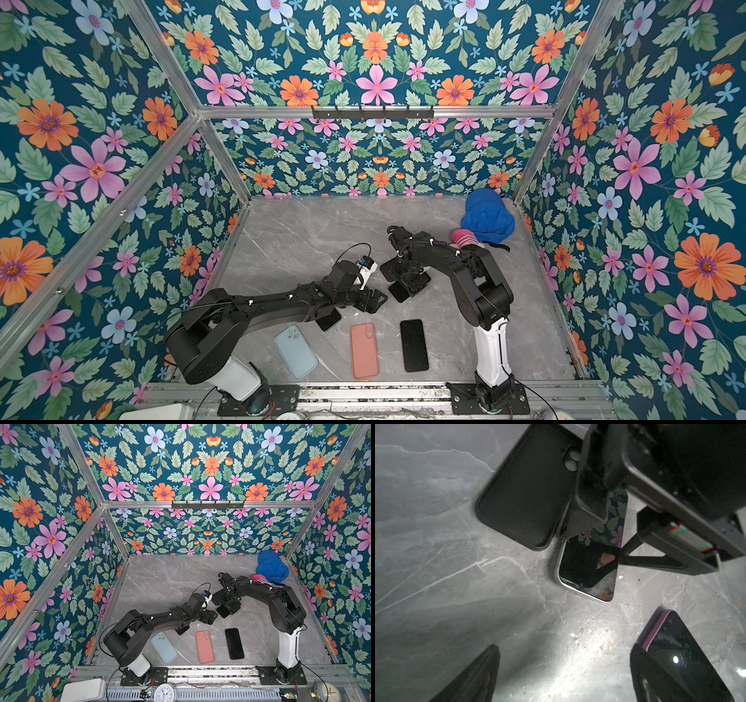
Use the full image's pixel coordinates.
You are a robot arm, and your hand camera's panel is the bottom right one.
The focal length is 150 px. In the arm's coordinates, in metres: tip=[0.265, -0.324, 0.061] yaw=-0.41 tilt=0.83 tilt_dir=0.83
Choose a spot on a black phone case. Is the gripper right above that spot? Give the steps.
Black phone case: pixel (525, 489)
Spot straight below the gripper: (546, 643)
Offset right in the picture ≈ -0.029 m
Offset up in the picture ≈ 0.144 m
Picture right, in the arm's axes = (cos(yaw), sin(yaw)) = (cos(-0.41), sin(-0.41)) = (0.917, -0.399)
Picture up, in the arm's axes = (-sin(yaw), cos(yaw)) = (0.399, 0.917)
Move = offset right × picture right + offset up × picture up = -0.029 × (0.917, -0.399) + 0.144 × (0.399, 0.917) = (0.031, 0.144) m
New position = tip + move = (0.265, -0.324) + (0.031, 0.144) = (0.296, -0.180) m
Length of the move = √(0.031² + 0.144²) = 0.147 m
Lined up (within 0.02 m)? 0.147 ≥ 0.02, so no
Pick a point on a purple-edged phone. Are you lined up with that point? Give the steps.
Purple-edged phone: pixel (673, 648)
Spot straight below the gripper: (546, 643)
Offset right in the picture ≈ 0.146 m
Offset up in the picture ≈ -0.012 m
Picture right, in the arm's axes = (cos(yaw), sin(yaw)) = (cos(-0.41), sin(-0.41)) = (0.917, -0.399)
Picture up, in the arm's axes = (-sin(yaw), cos(yaw)) = (0.399, 0.917)
Move = offset right × picture right + offset up × picture up = 0.146 × (0.917, -0.399) + (-0.012) × (0.399, 0.917) = (0.129, -0.069) m
New position = tip + move = (0.265, -0.324) + (0.129, -0.069) = (0.394, -0.393) m
Length of the move = √(0.129² + (-0.069)²) = 0.146 m
Lined up (within 0.02 m)? 0.146 ≥ 0.02, so no
